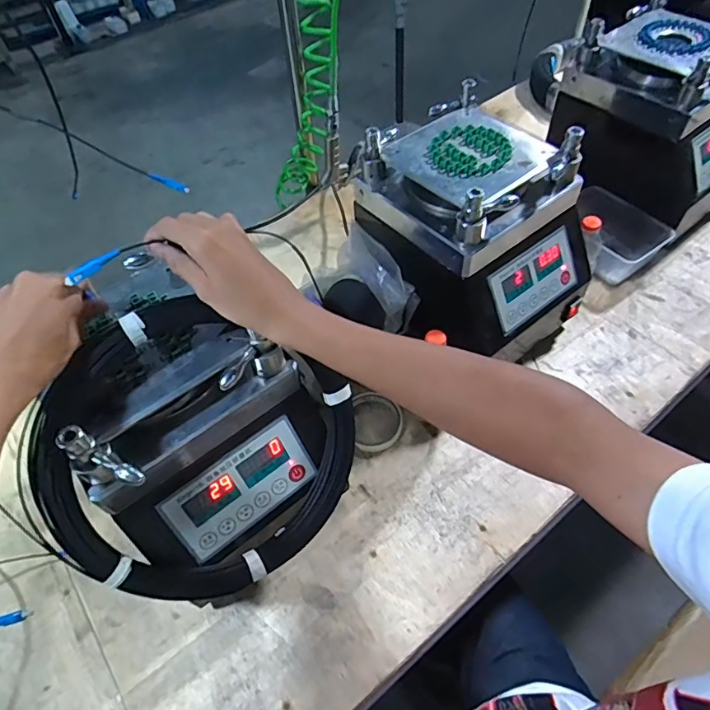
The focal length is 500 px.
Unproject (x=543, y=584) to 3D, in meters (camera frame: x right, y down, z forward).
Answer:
(0.434, 0.529, 1.143)

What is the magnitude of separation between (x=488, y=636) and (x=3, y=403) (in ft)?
1.980

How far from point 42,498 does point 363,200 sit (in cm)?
50.5

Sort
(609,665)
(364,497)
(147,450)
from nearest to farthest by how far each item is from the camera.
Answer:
(147,450), (364,497), (609,665)

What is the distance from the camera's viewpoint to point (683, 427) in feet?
5.196

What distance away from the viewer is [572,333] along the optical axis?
790 millimetres

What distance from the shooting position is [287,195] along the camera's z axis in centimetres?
101.9

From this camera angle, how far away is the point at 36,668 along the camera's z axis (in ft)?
1.822

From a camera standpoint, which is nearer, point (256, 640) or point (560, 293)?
point (256, 640)

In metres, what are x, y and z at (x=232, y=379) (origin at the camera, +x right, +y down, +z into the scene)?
(-0.112, 0.022, 0.453)

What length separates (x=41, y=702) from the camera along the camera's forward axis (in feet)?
1.752

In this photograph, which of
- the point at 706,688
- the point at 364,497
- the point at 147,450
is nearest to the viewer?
the point at 706,688

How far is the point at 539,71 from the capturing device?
116.7 cm

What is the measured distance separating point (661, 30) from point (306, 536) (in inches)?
35.93

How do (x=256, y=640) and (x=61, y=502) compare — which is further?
(x=256, y=640)

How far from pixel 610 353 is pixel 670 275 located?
0.701 ft

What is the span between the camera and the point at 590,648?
1089mm

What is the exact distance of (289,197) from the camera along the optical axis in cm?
102.0

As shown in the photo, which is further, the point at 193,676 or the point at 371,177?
the point at 371,177

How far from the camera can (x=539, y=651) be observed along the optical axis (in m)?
0.598

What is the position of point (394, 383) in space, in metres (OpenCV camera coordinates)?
(0.032, 0.023, 0.405)

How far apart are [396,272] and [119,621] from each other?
55.8 centimetres

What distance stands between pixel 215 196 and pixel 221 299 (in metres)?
2.250
